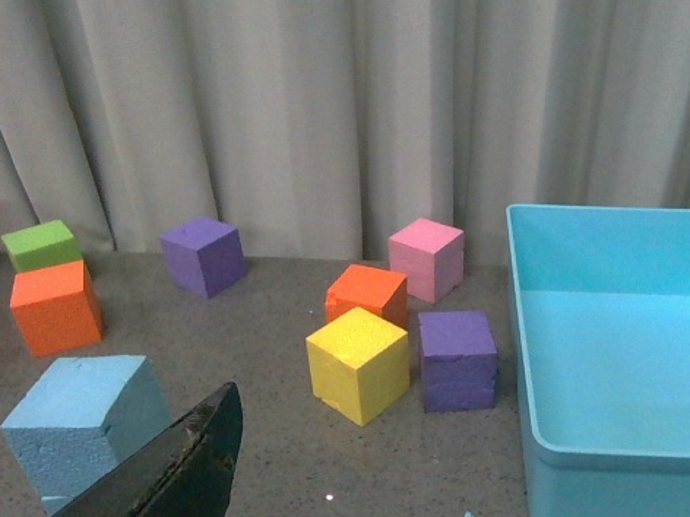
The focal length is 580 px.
Q: Before approaching the light sky-blue foam cube located at (91, 411), how far must I move horizontally and vertically to be lined up? Answer in a sentence.
A: Move 19.1 cm to the left and 15.9 cm down to align with the light sky-blue foam cube located at (91, 411).
Q: What is the forward (approach-axis) distance from the jaw tips to the light sky-blue foam cube located at (91, 411)? Tell me briefly.
A: 16.1 cm more.
